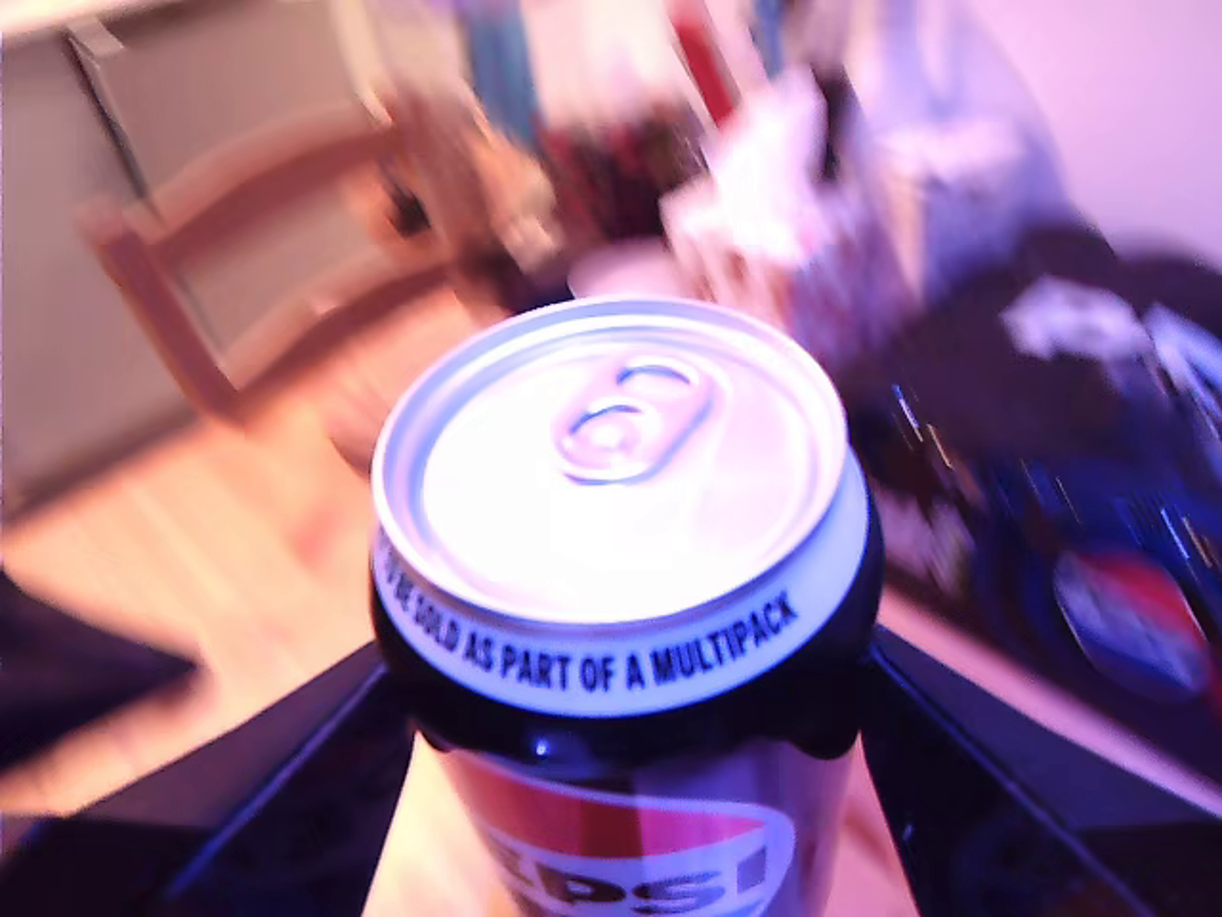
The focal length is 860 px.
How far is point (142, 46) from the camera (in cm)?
157.8
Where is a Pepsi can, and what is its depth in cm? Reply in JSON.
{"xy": [631, 545], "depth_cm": 8.4}
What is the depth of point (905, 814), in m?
0.110
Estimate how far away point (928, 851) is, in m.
0.104
